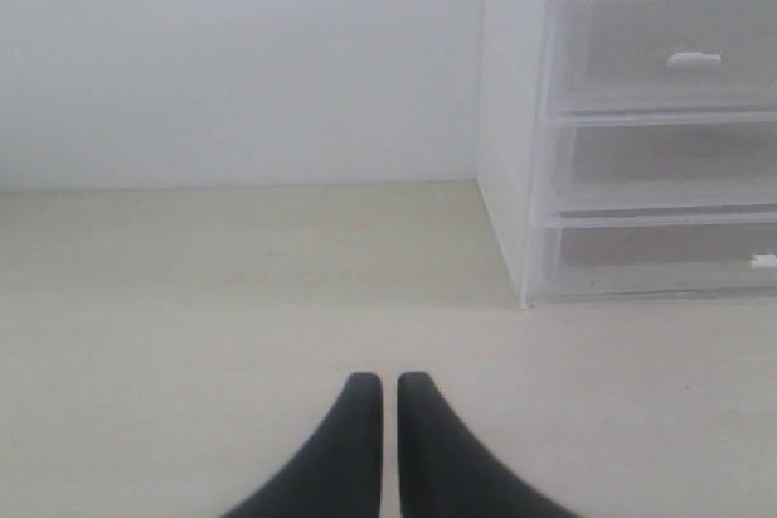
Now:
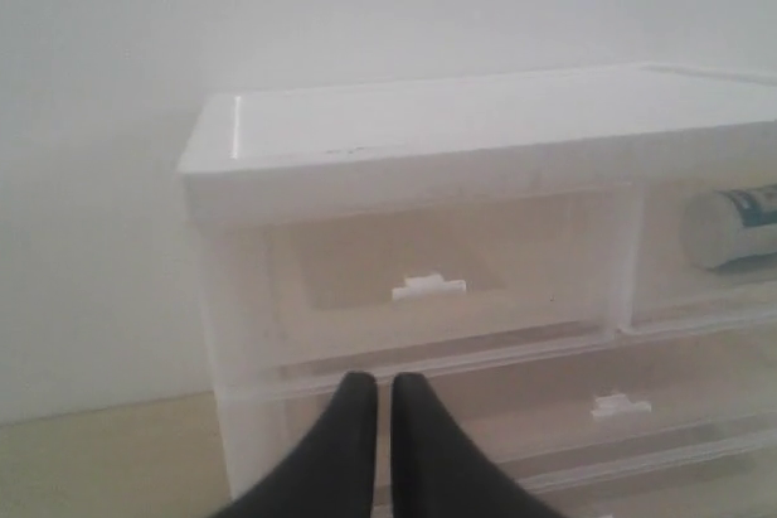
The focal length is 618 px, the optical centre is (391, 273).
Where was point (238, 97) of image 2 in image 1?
out of view
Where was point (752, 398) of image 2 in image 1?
out of view
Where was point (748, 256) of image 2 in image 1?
out of view
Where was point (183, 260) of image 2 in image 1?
[442, 59]
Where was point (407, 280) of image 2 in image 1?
[676, 52]
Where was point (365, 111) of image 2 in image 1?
out of view
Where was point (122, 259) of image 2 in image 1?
[400, 52]
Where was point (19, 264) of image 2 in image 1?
[330, 45]
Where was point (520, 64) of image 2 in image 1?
out of view
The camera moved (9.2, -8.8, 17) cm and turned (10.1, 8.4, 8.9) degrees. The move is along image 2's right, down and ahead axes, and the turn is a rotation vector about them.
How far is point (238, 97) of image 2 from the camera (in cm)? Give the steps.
Same point in image 1: out of view, so can't triangulate
Depth by eye ≈ 42.5 cm
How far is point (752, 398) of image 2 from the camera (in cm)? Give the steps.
Same point in image 1: out of view, so can't triangulate
Depth by eye ≈ 32.5 cm
